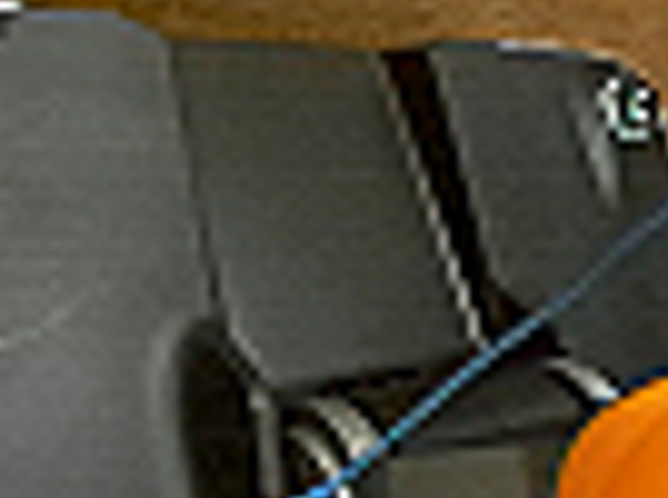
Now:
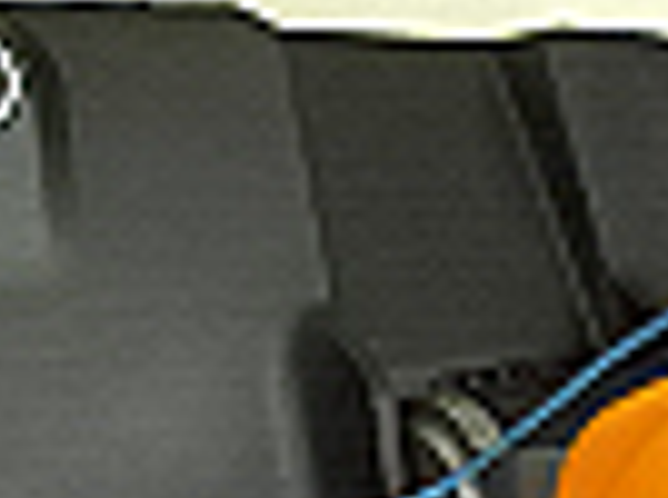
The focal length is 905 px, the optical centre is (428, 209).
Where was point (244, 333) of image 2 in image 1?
[123, 344]
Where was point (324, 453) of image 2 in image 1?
[203, 461]
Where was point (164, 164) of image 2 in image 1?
[41, 173]
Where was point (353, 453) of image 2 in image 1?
[233, 463]
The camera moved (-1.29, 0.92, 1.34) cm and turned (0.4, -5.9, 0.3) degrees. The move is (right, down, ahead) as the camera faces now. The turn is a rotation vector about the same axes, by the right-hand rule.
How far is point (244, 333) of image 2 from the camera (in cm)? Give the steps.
Same point in image 1: (123, 344)
Lens distortion: small
Corrected for the turn = (123, 344) rotated by (-0.4, 5.9, -0.3) degrees = (224, 348)
Parallax in x = 224 - 244 = -20 px
Pixels from centre = 224 - 428 = -204 px
Depth = (focal length · move right - pixels from centre · move ahead) / parallax = (905 · (-1.29) - (-204) · 1.34) / (-20) = (-1167.45 - (-273.36)) / (-20) = -894.09 / (-20) = 44.7 cm
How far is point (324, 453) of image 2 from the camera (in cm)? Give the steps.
Same point in image 1: (203, 461)
Lens distortion: small
Corrected for the turn = (203, 461) rotated by (-0.4, 5.9, -0.3) degrees = (301, 464)
Parallax in x = 301 - 324 = -23 px
Pixels from centre = 301 - 428 = -127 px
Depth = (focal length · move right - pixels from centre · move ahead) / parallax = (905 · (-1.29) - (-127) · 1.34) / (-23) = (-1167.45 - (-170.18)) / (-23) = -997.27 / (-23) = 43.4 cm
